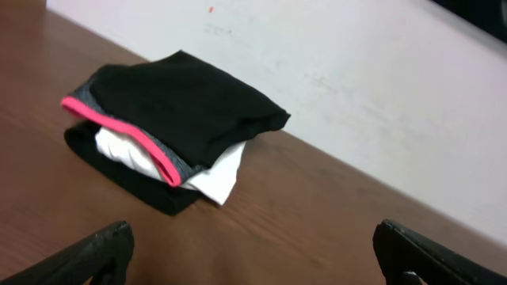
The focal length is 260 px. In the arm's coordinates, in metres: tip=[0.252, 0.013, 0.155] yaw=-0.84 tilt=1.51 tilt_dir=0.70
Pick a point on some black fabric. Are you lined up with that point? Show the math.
Black fabric: at (169, 199)
Where the gripper would land if it went straight down: below the image
Gap right in the image ≈ -0.030 m
Gap up in the image ≈ 0.151 m
Image right, in the arm's axes = (cos(yaw), sin(yaw)) = (cos(-0.84), sin(-0.84)) = (0.667, -0.745)
Image up, in the arm's axes = (-sin(yaw), cos(yaw)) = (0.745, 0.667)
Move = gap right × image right + gap up × image up = -0.030 × (0.667, -0.745) + 0.151 × (0.745, 0.667) = (0.092, 0.123) m
New position = tip + move = (0.252, 0.013) + (0.092, 0.123) = (0.344, 0.136) m
Distance to move = √(0.092² + 0.123²) = 0.154 m
Lined up (within 0.02 m)? 0.154 ≥ 0.02, so no
